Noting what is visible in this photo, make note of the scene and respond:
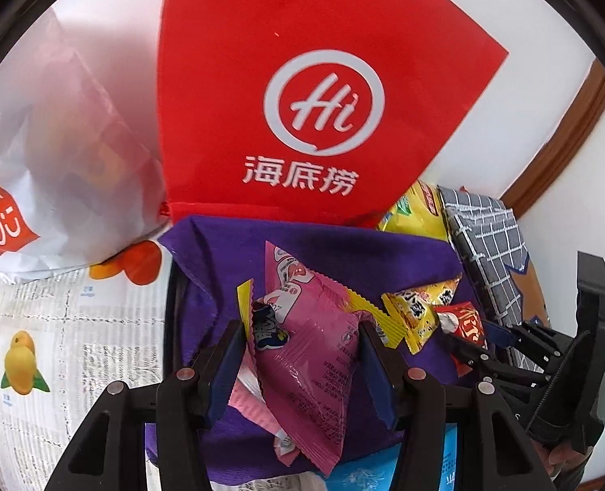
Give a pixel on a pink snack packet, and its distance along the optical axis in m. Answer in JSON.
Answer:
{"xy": [308, 345], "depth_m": 0.100}

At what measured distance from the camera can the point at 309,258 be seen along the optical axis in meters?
0.25

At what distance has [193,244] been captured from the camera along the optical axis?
0.650 ft

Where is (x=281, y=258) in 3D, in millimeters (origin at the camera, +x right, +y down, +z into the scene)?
(-12, 7, 134)

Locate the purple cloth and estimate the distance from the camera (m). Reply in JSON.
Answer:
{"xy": [325, 247], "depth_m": 0.257}

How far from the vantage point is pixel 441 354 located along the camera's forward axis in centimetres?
22.8

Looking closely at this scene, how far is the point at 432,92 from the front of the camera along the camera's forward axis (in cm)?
13.9

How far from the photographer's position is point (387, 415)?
6.2 centimetres

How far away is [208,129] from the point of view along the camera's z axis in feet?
0.49

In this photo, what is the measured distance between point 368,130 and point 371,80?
0.04m

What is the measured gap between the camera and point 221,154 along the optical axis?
0.554 feet

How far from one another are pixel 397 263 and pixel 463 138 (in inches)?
10.21

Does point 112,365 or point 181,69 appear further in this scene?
point 112,365

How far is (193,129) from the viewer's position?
14.6cm

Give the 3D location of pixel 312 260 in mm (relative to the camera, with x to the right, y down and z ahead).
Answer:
(10, 15, 253)

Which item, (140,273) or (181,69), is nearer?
(181,69)

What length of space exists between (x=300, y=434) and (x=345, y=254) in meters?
0.20

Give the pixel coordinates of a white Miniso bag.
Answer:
(62, 175)

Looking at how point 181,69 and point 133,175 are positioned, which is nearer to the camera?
point 181,69

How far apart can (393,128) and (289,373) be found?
179 millimetres
